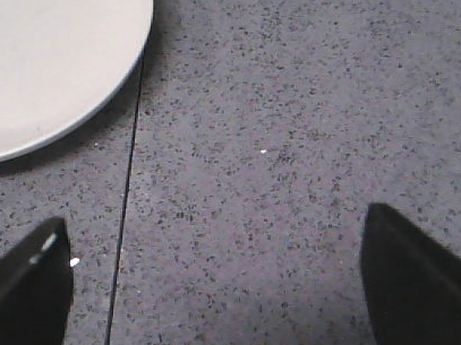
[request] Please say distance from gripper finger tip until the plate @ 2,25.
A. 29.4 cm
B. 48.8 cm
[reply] A. 29.4 cm
